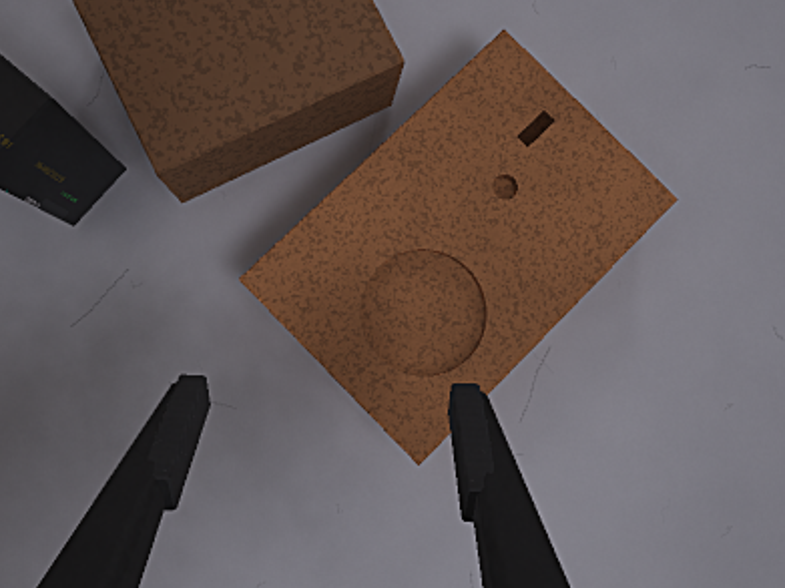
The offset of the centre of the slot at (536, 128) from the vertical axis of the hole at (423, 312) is 0.070 m.
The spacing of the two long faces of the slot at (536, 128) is 0.005 m.
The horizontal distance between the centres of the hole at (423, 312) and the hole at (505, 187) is 0.048 m.
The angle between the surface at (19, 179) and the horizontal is 90 deg.
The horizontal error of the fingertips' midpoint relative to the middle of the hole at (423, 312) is 0.037 m.
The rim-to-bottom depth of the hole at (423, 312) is 0.003 m.
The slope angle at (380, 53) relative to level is 0 deg.
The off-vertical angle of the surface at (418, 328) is 90 deg.
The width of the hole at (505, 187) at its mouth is 0.008 m.
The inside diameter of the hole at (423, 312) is 0.040 m.
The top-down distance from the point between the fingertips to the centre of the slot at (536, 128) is 0.106 m.
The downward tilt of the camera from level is 81 deg.
